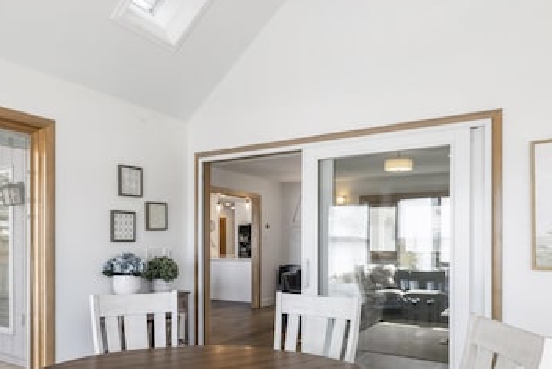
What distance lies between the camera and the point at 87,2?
3.02 m

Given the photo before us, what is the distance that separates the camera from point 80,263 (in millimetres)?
3380

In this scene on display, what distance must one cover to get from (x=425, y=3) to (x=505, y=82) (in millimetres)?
811

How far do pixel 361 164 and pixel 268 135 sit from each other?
842 mm

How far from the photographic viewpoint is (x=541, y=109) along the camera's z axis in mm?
3193

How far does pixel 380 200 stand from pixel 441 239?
0.53 meters

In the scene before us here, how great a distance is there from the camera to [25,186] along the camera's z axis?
10.4 feet

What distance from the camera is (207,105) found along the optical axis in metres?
4.55

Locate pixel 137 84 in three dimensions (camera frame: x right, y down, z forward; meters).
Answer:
(-1.12, -0.79, 3.84)

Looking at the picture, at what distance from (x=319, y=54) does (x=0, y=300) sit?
9.91 feet

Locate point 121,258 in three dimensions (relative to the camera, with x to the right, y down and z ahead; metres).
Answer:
(-1.20, 0.57, 3.54)

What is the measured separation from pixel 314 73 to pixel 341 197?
1020 mm

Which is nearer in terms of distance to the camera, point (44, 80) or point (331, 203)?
point (44, 80)

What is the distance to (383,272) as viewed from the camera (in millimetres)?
3709

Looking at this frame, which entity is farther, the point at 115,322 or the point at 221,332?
the point at 221,332

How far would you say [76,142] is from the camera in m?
3.46

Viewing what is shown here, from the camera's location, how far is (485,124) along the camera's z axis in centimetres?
338

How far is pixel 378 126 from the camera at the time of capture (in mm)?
3710

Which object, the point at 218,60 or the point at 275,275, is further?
the point at 275,275

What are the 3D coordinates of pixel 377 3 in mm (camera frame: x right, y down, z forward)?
(722, -1310, 3840)

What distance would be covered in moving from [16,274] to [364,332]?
8.64ft

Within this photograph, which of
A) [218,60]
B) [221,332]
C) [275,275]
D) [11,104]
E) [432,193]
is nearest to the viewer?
[11,104]

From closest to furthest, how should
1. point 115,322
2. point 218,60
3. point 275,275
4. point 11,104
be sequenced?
point 115,322 < point 11,104 < point 218,60 < point 275,275
